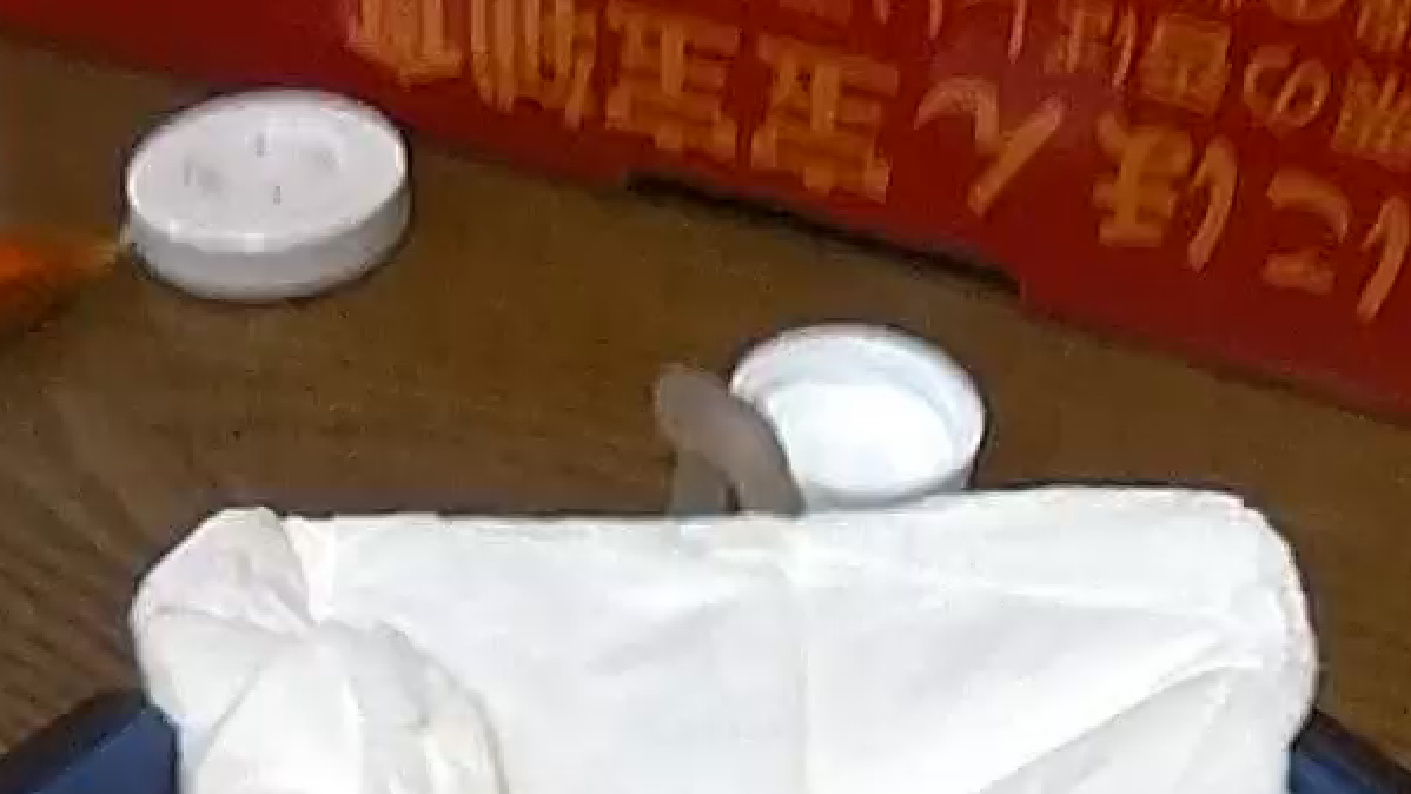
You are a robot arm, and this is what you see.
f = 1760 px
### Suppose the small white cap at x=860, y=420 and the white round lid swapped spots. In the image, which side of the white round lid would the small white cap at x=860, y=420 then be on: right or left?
left

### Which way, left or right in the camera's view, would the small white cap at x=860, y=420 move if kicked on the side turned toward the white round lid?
right

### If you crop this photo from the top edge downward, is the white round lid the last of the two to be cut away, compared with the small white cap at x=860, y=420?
no

